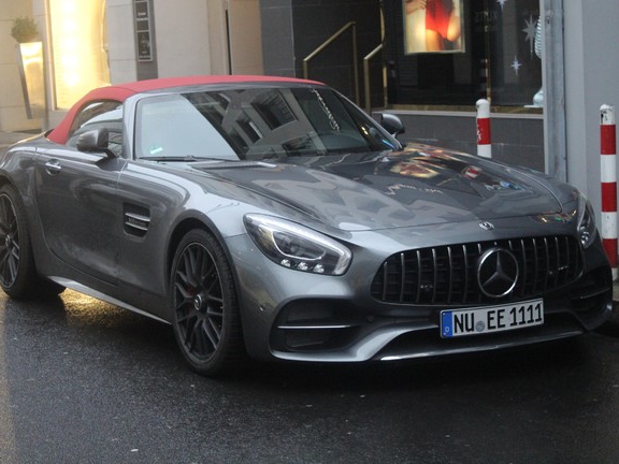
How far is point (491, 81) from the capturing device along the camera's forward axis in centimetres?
1330

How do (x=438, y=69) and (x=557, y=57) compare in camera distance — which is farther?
(x=438, y=69)

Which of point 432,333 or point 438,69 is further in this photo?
point 438,69

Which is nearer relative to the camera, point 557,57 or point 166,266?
point 166,266

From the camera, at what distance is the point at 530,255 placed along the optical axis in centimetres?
583

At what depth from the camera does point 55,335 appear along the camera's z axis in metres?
7.34

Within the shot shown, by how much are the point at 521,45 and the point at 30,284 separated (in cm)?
647

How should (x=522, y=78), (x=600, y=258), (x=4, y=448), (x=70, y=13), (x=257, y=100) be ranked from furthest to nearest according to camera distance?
1. (x=70, y=13)
2. (x=522, y=78)
3. (x=257, y=100)
4. (x=600, y=258)
5. (x=4, y=448)

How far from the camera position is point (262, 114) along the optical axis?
23.6ft

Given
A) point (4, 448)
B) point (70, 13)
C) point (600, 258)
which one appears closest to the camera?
point (4, 448)

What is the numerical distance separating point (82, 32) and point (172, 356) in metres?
17.3

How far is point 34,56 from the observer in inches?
936

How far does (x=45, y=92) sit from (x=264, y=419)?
19123mm

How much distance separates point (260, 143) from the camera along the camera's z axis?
699 cm

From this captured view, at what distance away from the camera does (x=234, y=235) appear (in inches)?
231

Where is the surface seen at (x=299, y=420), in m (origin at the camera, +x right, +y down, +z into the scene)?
(-0.04, 0.79, 5.45)

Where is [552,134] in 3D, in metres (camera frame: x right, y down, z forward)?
(1.54, -0.62, 8.31)

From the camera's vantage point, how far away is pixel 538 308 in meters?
5.83

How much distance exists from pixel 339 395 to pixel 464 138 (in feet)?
26.0

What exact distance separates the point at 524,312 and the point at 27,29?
1919 centimetres

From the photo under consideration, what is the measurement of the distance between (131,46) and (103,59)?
256 cm

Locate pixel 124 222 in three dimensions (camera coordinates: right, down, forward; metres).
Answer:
(-0.96, -0.05, 6.81)

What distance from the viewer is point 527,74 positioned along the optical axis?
42.1 feet
